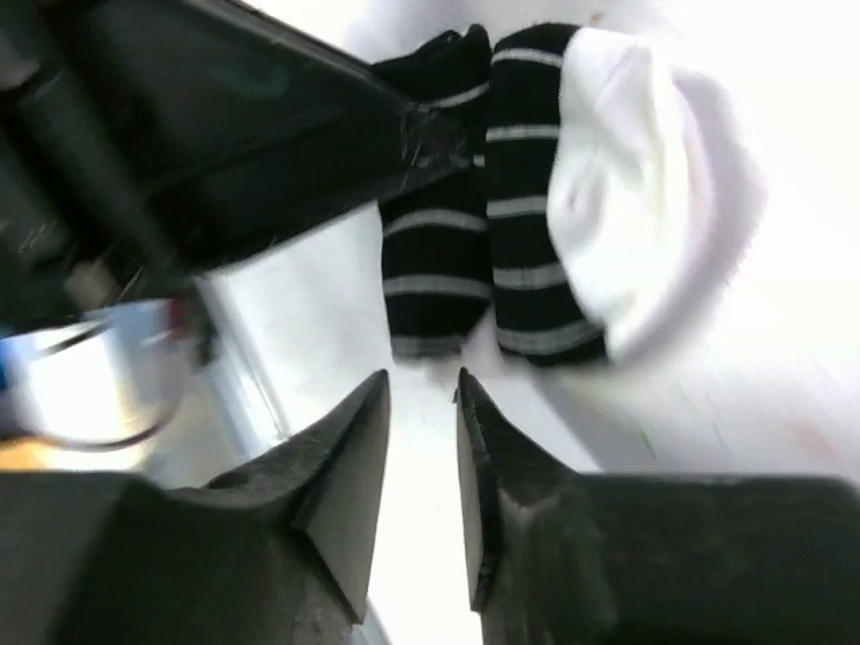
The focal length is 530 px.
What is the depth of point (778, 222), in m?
0.11
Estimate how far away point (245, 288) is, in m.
0.34
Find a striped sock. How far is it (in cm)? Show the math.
Pixel: (542, 325)
Edge pixels: (522, 32), (553, 365)
Size in the image = √((553 - 522)² + (365 - 32)²) = 334 px
True size ≈ 8.3 cm
Distance from the camera = focal length · true size / size in the image = 530 · 8.3 / 334 = 13.2 cm
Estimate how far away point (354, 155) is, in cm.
13.3
